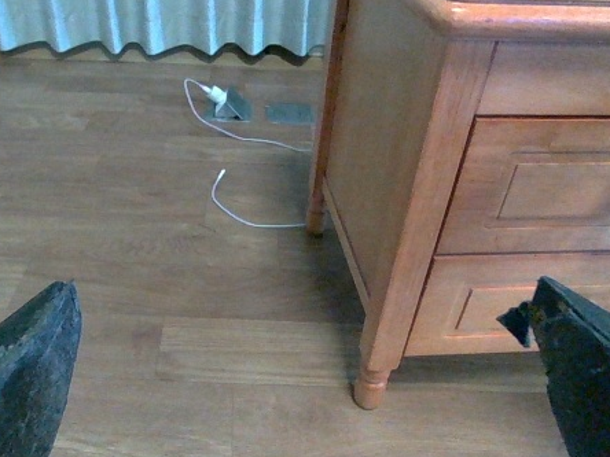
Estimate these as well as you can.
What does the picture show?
A wooden piece of furniture with drawers stands on a wood-look floor, with a white charging cable behind it and dark gripper fingers at the photo's edges.
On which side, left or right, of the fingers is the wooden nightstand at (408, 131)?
Right.
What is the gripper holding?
Nothing.
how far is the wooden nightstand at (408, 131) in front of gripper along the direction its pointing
~37.1 cm.
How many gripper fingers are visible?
Two gripper fingers are visible.
